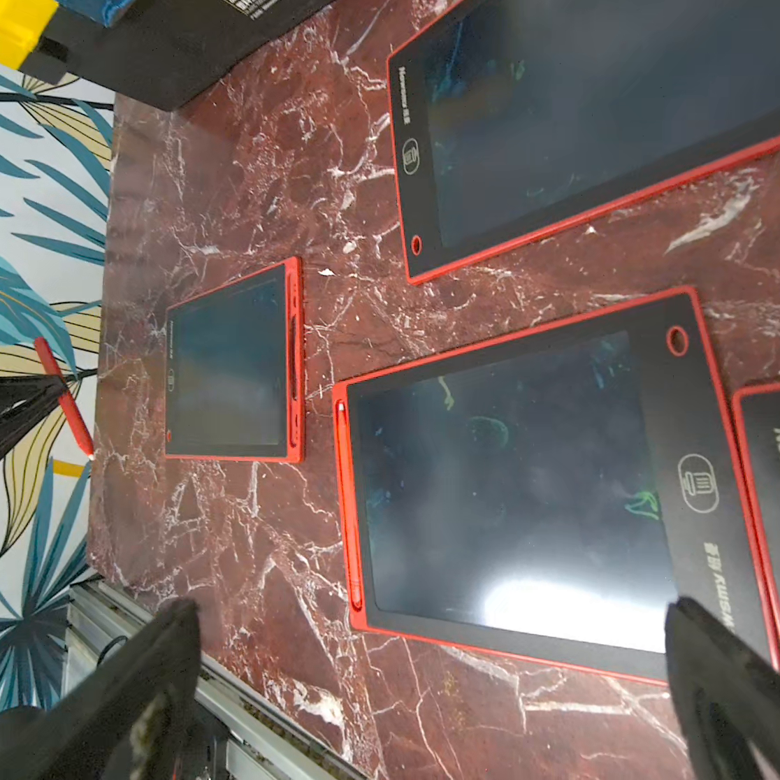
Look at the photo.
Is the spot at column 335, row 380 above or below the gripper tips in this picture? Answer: The spot at column 335, row 380 appears above the gripper tips in the picture.
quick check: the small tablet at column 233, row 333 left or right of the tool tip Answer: The small tablet at column 233, row 333? left.
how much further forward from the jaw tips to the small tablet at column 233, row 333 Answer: Approximately 30.7 cm.
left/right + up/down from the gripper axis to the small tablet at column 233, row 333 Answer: The gripper should go 17.1 cm left and 7.8 cm down.
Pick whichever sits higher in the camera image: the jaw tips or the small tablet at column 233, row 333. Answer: The small tablet at column 233, row 333 is higher in the camera image.
